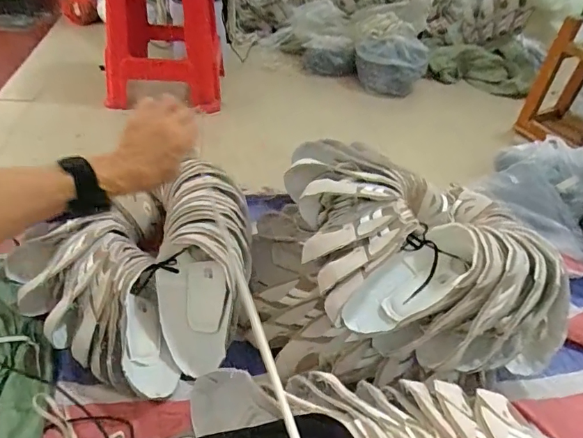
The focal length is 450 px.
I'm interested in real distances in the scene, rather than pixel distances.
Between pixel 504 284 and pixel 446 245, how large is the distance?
11.5 centimetres

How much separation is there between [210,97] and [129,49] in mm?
407

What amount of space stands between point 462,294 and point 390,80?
3.738ft

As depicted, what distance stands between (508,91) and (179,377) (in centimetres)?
145.7

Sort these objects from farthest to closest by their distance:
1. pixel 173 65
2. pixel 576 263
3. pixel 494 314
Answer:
1. pixel 173 65
2. pixel 576 263
3. pixel 494 314

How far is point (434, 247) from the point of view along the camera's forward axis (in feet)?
2.574

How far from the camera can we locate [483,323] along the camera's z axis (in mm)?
687

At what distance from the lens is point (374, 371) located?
75.4 centimetres

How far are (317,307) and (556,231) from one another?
0.639 metres

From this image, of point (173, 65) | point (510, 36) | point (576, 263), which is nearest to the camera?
point (576, 263)

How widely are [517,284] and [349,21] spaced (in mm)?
1420

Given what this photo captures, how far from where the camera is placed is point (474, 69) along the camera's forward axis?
71.68 inches

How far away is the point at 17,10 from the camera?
5.885 ft

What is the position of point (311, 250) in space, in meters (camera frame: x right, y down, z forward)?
(0.029, 0.048, 0.706)

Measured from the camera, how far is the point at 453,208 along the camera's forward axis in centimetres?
92.0

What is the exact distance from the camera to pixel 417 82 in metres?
1.718

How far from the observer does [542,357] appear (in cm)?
77.0

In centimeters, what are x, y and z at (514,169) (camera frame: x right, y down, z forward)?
(53.7, -11.9, 113.9)

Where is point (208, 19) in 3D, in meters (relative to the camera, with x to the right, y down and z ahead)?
(-0.288, -0.689, 1.540)

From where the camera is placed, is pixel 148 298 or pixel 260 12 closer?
pixel 148 298

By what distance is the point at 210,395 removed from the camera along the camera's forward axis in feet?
2.014

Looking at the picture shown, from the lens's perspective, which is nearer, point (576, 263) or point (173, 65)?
point (576, 263)

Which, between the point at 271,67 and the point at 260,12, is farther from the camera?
the point at 260,12
